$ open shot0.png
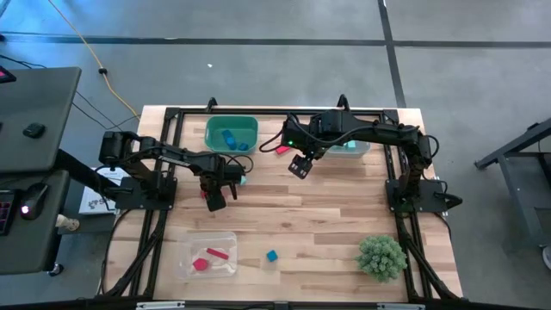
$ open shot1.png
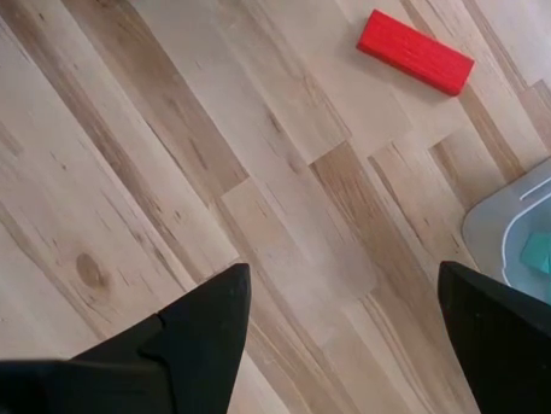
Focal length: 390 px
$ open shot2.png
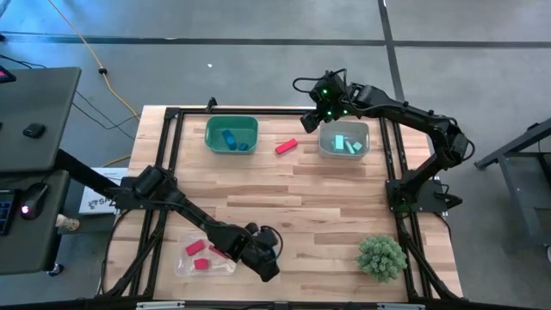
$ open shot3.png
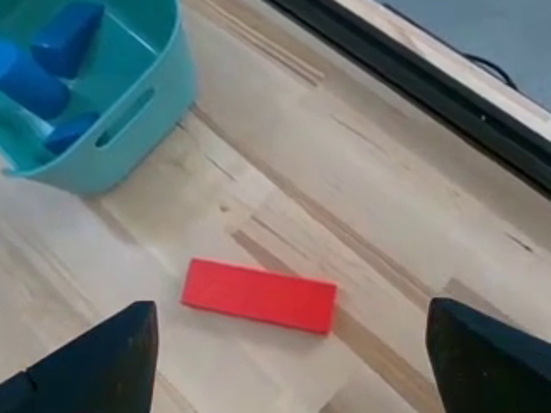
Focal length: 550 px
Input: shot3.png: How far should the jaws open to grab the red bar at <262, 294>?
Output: 3.0 centimetres
